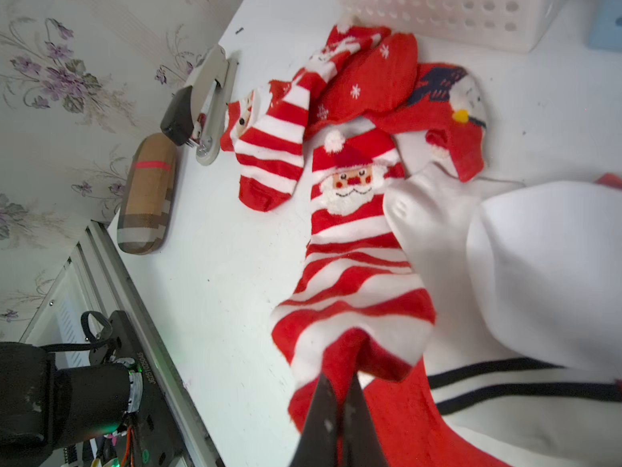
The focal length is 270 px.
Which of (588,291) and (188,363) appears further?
(188,363)

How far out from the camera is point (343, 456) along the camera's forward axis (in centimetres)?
6.6

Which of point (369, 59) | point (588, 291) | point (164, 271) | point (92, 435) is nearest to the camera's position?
point (588, 291)

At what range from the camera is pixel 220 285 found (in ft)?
0.974

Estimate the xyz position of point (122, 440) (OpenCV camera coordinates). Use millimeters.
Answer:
(-187, 194, 291)

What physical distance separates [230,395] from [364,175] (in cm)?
21.8

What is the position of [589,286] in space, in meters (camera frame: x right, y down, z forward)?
(0.125, 0.022, 0.109)

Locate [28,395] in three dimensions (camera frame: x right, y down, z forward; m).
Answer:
(-0.218, 0.118, 0.232)

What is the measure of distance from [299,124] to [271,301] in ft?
0.505

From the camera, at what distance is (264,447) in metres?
0.223

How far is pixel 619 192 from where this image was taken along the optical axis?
0.112 metres

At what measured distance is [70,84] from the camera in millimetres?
416

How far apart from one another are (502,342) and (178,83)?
0.578 metres

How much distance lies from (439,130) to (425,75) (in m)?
0.063

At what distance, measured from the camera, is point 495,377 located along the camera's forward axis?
13.2cm

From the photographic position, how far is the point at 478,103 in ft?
0.575

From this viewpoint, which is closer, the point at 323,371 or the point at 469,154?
the point at 323,371

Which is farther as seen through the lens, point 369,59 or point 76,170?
point 76,170

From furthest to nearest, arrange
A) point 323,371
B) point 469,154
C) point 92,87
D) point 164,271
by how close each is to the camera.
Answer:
1. point 92,87
2. point 164,271
3. point 469,154
4. point 323,371

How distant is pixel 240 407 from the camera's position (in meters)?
0.244

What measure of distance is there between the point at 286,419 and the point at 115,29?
53.1cm

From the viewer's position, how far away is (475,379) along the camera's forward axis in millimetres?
135

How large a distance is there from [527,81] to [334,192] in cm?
16.1
